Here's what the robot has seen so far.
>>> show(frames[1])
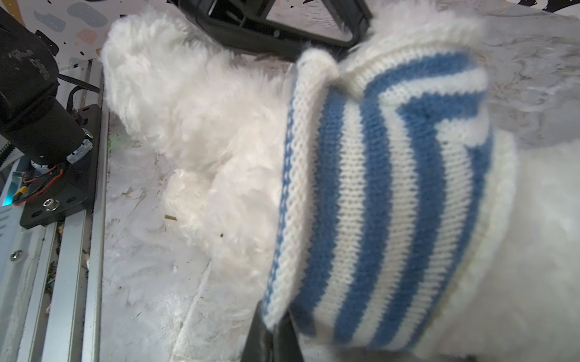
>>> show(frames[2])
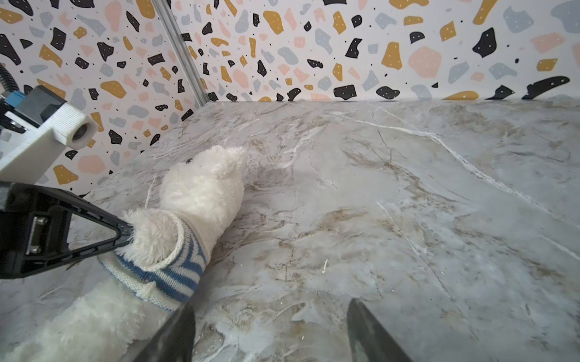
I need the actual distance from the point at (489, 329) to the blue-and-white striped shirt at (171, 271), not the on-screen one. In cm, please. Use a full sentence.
Measured in 3D, the distance from the point at (489, 329) to the blue-and-white striped shirt at (171, 271) is 28.7 centimeters.
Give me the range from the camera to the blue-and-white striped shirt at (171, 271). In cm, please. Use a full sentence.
Relative to the camera, the blue-and-white striped shirt at (171, 271) sits at a depth of 22.8 centimeters.
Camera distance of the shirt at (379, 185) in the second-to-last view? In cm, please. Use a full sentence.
The estimated depth of the shirt at (379, 185) in the second-to-last view from the camera is 7.2 centimeters.
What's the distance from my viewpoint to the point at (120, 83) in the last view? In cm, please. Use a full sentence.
The point at (120, 83) in the last view sits 65.1 centimeters from the camera.
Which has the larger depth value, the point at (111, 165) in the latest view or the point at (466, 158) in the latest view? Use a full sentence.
Of the point at (111, 165) in the latest view and the point at (466, 158) in the latest view, the one with the larger depth is the point at (111, 165) in the latest view.
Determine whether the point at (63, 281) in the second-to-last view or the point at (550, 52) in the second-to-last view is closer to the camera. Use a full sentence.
Between the point at (63, 281) in the second-to-last view and the point at (550, 52) in the second-to-last view, the lens is nearest to the point at (63, 281) in the second-to-last view.
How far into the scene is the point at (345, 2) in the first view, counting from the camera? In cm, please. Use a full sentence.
The distance from the camera to the point at (345, 2) in the first view is 10.7 centimeters.
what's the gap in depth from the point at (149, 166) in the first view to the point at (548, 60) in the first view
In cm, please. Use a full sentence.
Depth-wise, the point at (548, 60) in the first view exceeds the point at (149, 166) in the first view by 6.2 centimeters.
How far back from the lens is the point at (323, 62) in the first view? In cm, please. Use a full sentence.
The distance from the camera to the point at (323, 62) in the first view is 7.5 centimeters.
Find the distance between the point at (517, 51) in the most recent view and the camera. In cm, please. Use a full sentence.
Looking through the camera, the point at (517, 51) in the most recent view is about 43.7 centimeters away.
